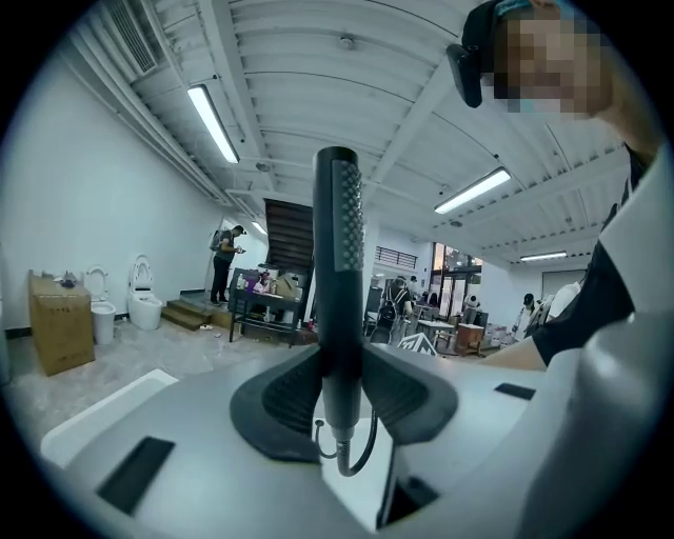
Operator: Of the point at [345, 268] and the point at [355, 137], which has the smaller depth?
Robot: The point at [345, 268] is the nearer one.
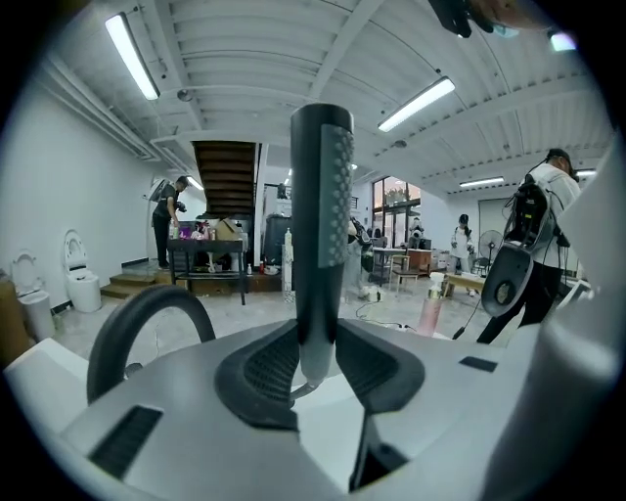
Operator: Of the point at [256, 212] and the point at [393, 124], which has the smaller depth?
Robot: The point at [393, 124] is the nearer one.
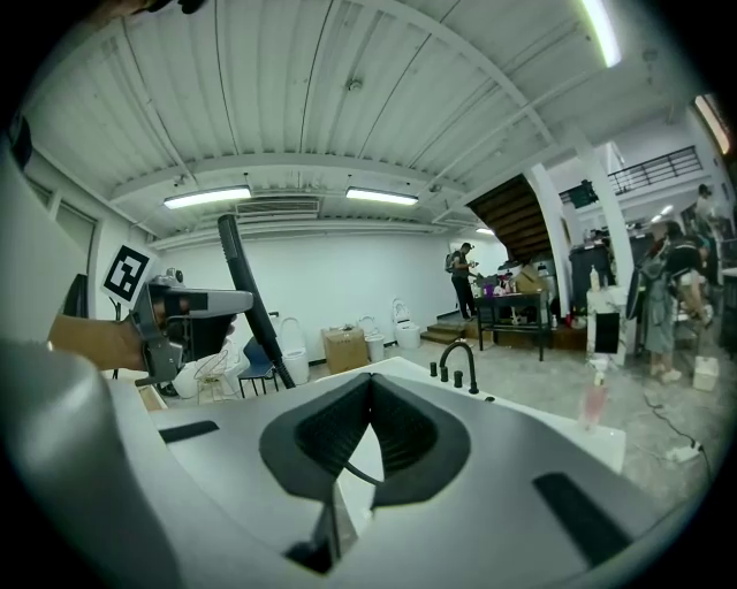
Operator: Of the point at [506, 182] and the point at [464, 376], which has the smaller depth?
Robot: The point at [464, 376] is the nearer one.
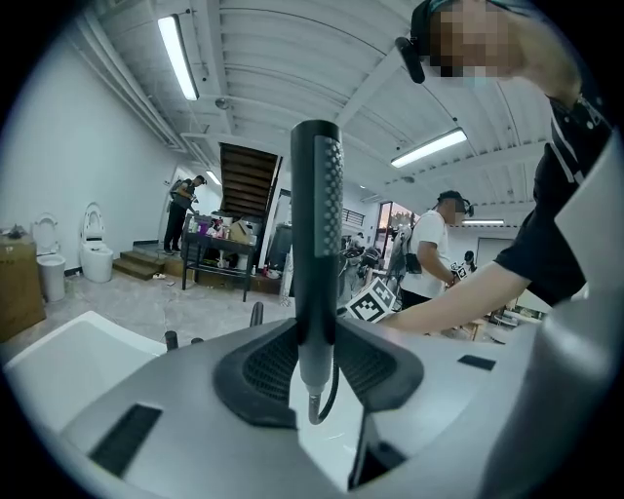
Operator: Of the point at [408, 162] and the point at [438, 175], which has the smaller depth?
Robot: The point at [408, 162] is the nearer one.
